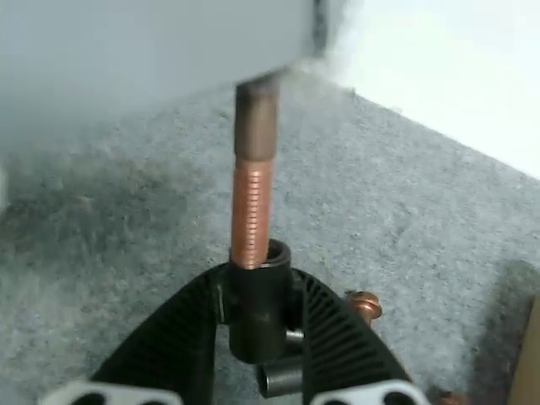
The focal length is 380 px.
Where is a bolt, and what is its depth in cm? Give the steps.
Location: (364, 303)
Opposite edges: (355, 292), (378, 318)
Size in pixels = √((378 − 355)² + (318 − 292)²) = 35 px
True size ≈ 2.0 cm
Distance = focal length × true size ÷ size in pixels = 380 × 2.0 ÷ 35 = 21.7 cm
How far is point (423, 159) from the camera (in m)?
0.385
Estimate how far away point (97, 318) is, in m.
0.201
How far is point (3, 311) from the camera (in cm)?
19.4
